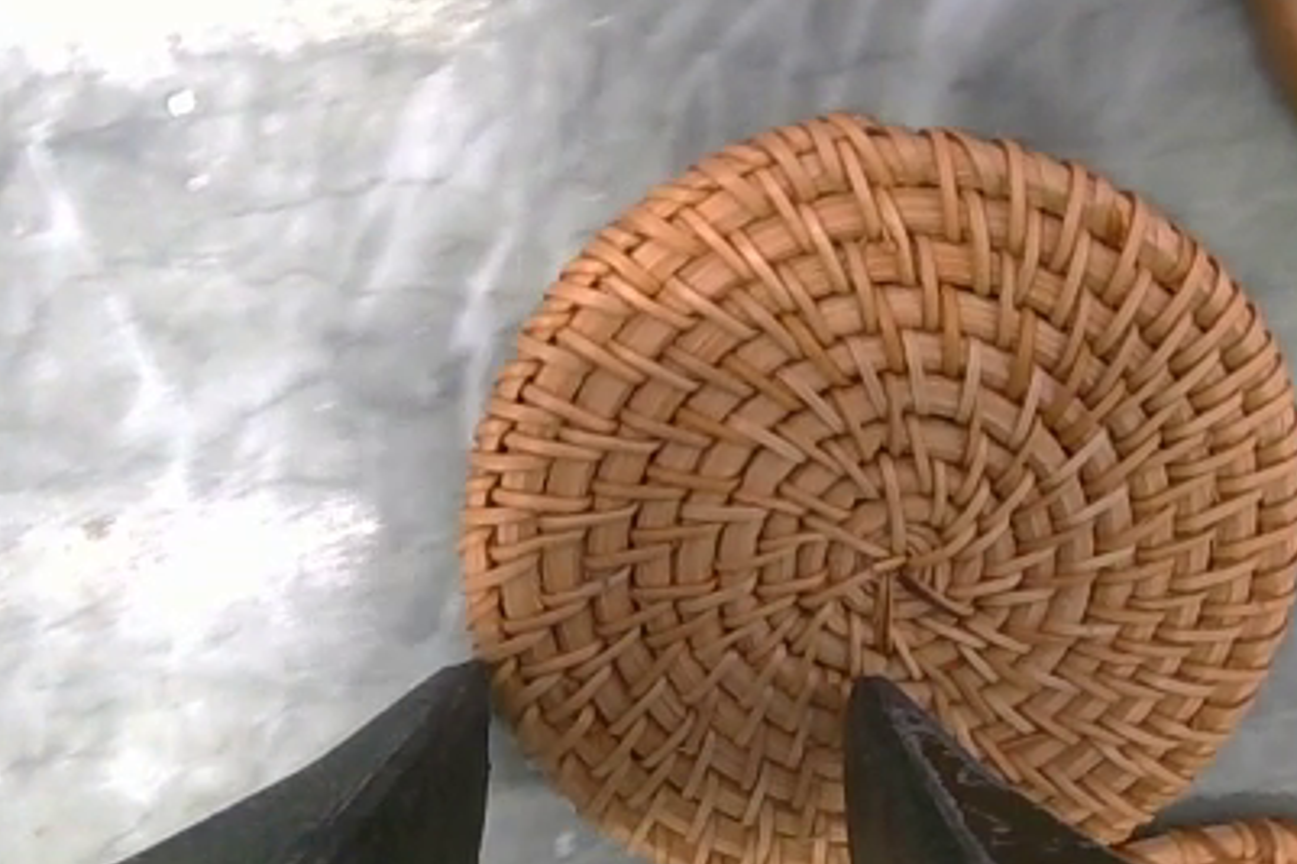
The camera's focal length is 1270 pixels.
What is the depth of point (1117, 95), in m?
0.134
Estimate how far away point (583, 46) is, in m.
0.129
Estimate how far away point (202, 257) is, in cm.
13.4
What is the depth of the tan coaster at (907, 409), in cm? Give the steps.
True span ≈ 9.5 cm
Opposite edges: (470, 609), (1293, 394)
Span in the image = √((1293 - 470)² + (609 - 394)²) = 851 px
Distance from the camera = focal length · true span / span in the image = 1270 · 9.5 / 851 = 14.2 cm
